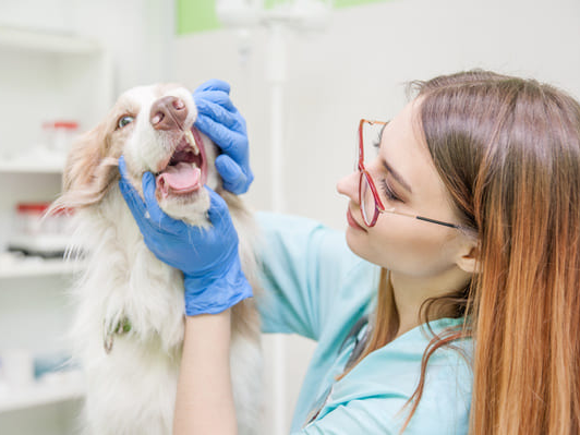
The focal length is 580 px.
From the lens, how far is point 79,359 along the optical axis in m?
1.03

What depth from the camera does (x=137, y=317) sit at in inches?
35.4

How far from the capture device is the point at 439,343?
761 mm

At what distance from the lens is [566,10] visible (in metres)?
1.18

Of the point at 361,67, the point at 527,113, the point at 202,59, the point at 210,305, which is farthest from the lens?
the point at 202,59

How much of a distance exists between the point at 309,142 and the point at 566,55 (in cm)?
77

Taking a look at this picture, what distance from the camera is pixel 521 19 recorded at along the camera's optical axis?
1.24 meters

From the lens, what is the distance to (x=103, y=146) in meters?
0.93

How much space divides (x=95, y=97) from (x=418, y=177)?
1733 mm

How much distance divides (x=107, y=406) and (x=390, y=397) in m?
0.45

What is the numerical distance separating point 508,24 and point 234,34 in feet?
3.39

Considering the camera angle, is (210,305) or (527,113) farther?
(210,305)

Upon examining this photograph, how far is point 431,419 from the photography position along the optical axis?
73 cm

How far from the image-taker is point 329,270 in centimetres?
111

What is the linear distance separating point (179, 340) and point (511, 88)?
0.61 metres

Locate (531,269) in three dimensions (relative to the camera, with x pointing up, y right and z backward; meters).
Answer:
(-0.06, 0.30, -0.71)

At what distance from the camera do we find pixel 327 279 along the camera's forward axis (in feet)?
3.64

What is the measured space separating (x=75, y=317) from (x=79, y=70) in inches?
59.5

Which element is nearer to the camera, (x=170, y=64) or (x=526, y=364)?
(x=526, y=364)

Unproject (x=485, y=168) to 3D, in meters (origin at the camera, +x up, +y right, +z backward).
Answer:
(0.06, 0.24, -0.70)

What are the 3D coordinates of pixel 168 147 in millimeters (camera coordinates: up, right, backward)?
(98, -171, -810)

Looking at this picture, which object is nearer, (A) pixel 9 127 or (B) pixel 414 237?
(B) pixel 414 237

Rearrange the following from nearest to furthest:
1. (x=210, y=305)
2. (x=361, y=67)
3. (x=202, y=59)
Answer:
(x=210, y=305) → (x=361, y=67) → (x=202, y=59)
